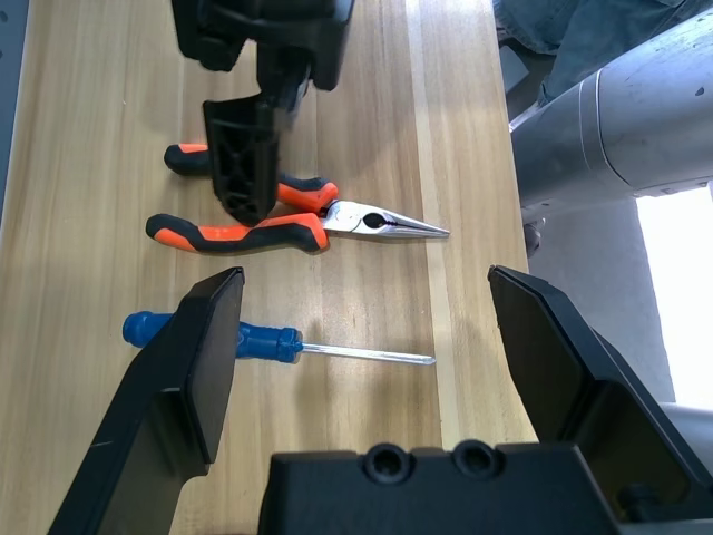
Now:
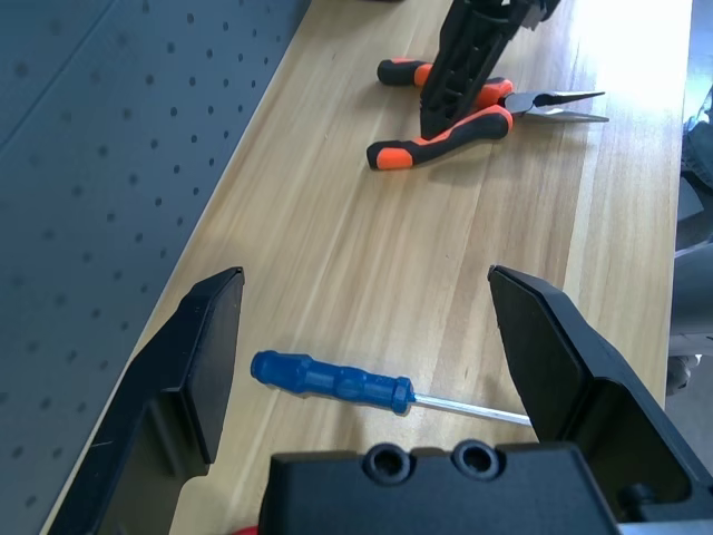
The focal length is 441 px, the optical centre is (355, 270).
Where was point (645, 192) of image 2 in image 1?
[474, 87]
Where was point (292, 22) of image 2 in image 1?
out of view
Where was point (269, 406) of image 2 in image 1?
hidden
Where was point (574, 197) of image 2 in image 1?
[411, 109]
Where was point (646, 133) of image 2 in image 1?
[462, 24]
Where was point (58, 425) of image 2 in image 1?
out of view
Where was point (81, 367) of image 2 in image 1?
out of view
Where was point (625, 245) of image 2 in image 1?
[468, 147]
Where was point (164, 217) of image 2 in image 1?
out of view
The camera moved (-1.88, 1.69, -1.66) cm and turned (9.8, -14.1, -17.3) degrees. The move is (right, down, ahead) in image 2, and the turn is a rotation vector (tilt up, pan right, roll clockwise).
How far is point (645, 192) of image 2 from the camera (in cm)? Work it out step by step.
Match in image 1: (474, 87)
Lens distortion: small
Corrected for the turn = (474, 87) rotated by (-9.8, 14.1, 17.3) degrees = (634, 216)
Disparity in y = 216 - 192 = 24 px
Pixels from centre = 216 - 270 = -54 px
Depth = (focal length * move down - pixels from centre * move ahead) / disparity = (441 * 1.69 - (-54) * (-1.66)) / 24 = (745.29 - 89.64) / 24 = 655.65 / 24 = 27.3 cm
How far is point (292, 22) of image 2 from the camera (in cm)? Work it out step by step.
Match in image 1: out of view, so can't triangulate
Depth by eye: about 38.0 cm
